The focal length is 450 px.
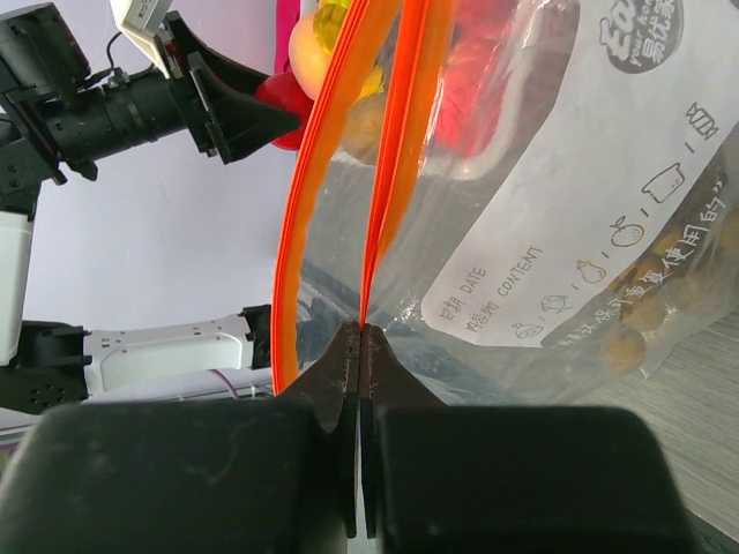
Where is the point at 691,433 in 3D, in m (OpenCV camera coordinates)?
(0.199, 0.098, 0.278)

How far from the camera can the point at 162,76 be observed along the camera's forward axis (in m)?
0.384

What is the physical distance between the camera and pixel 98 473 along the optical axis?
3.2 centimetres

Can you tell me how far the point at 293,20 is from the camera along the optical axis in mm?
722

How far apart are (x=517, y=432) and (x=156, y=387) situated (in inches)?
37.91

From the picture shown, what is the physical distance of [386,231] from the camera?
9.7cm

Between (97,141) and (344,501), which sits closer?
(344,501)

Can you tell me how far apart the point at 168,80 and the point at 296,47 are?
11.5 centimetres

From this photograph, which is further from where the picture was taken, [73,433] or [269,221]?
[269,221]

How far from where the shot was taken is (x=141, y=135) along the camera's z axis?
394mm

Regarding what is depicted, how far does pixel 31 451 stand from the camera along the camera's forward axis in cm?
3.3

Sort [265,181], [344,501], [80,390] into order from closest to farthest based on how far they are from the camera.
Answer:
1. [344,501]
2. [80,390]
3. [265,181]

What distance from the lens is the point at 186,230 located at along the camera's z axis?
0.852 metres

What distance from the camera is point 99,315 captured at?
83.0 cm

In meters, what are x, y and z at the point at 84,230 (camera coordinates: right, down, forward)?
(-0.494, -0.080, 0.773)

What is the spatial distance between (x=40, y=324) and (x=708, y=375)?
63.1 centimetres

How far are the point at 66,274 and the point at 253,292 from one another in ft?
1.097
